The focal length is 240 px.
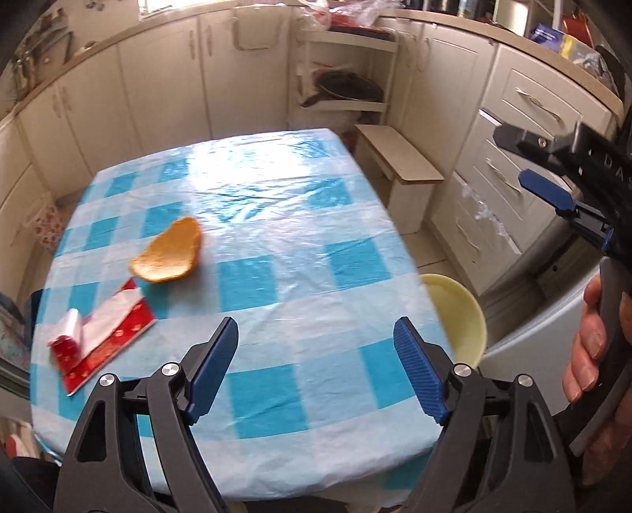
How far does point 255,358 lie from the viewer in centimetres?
18.3

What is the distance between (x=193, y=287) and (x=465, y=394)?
0.763ft

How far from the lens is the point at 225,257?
0.242 metres

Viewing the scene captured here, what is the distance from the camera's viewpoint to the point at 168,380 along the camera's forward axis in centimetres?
6.4

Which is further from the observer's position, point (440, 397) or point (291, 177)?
point (291, 177)

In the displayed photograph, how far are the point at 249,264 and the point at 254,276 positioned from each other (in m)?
0.016

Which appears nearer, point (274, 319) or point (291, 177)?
point (274, 319)

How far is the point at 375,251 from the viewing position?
0.839 ft

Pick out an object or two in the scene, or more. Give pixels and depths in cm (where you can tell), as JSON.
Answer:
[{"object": "small white stool", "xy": [399, 174], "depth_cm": 65.1}, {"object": "white appliance", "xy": [529, 339]}, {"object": "blue checked table", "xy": [296, 253], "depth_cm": 25.1}, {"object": "orange peel", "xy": [168, 257], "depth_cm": 22.9}, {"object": "yellow trash bin", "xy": [460, 312], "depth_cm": 44.7}]

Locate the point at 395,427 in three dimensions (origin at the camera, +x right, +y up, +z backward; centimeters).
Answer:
(6.4, -13.4, -14.7)

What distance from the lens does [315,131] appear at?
415 mm

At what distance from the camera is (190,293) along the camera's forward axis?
0.214 m

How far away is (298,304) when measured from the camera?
216mm

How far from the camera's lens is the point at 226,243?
254 mm

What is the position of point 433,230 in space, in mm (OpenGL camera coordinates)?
(442, 98, -824)

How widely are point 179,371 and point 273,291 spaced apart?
15.4cm

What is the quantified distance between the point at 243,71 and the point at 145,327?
1.030 m

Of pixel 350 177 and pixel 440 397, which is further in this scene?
pixel 350 177
